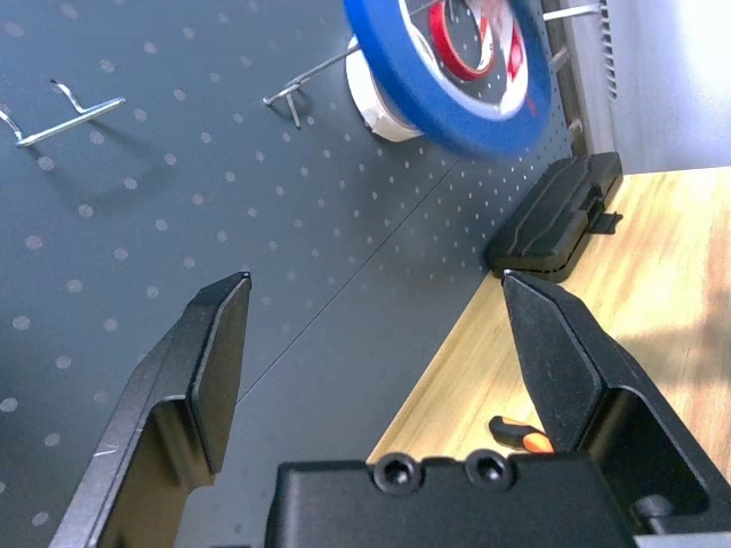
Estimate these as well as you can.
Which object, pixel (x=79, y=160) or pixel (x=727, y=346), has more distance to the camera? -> pixel (x=727, y=346)
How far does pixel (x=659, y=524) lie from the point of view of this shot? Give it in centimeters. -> 6
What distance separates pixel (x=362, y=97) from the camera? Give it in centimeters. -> 33
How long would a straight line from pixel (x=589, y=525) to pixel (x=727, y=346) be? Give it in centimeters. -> 37
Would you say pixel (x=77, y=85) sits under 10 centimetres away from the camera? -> No.
